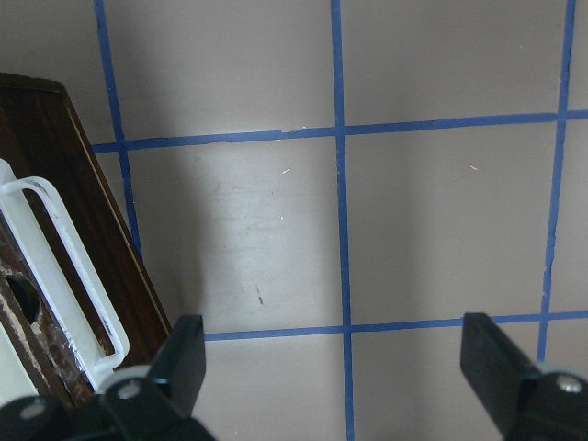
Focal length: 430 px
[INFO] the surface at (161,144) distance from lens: 18.3 inches
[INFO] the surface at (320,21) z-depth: 17.1 inches
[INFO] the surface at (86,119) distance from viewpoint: 18.0 inches
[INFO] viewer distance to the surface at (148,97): 17.8 inches
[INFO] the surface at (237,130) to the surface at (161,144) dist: 3.3 inches
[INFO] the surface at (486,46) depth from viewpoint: 17.3 inches
